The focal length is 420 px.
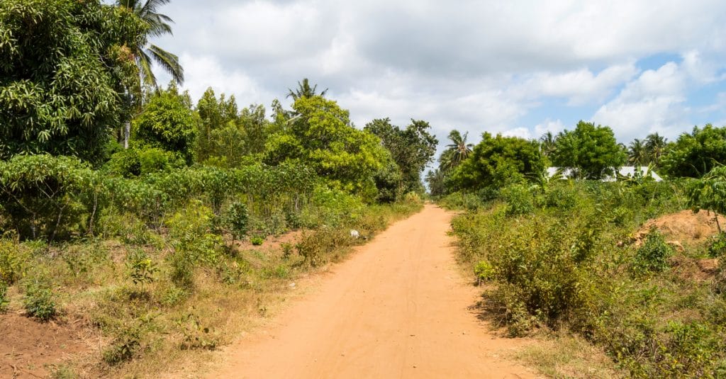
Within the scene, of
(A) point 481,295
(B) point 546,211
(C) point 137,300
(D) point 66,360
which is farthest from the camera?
(B) point 546,211

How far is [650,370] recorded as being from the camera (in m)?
4.36

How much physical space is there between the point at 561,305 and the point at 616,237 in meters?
4.22

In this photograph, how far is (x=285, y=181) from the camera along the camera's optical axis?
15492 millimetres

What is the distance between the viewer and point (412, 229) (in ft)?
62.0

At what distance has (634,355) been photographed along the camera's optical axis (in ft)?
15.8

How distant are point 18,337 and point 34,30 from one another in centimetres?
687

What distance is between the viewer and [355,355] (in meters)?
5.64

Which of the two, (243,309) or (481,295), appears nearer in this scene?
(243,309)

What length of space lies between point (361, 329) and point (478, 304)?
2469 millimetres

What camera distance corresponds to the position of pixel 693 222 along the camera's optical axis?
31.1 ft

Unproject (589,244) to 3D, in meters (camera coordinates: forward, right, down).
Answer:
(6.51, 3.52, 0.85)

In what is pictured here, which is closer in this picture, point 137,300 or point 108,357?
point 108,357

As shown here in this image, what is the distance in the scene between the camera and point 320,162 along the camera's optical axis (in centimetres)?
2086

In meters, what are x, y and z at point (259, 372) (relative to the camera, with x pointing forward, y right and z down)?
(5.12, -1.26, 2.24)

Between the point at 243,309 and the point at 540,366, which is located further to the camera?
the point at 243,309

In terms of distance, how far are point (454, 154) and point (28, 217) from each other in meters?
60.0

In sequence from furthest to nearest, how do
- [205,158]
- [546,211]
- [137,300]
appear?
[205,158] → [546,211] → [137,300]

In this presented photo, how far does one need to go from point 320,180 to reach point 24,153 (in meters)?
12.1

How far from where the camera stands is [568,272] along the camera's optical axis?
20.1 ft

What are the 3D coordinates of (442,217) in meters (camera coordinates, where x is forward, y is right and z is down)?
(27.31, 5.20, 1.80)

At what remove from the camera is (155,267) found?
24.8 feet

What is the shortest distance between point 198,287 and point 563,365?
19.5 feet
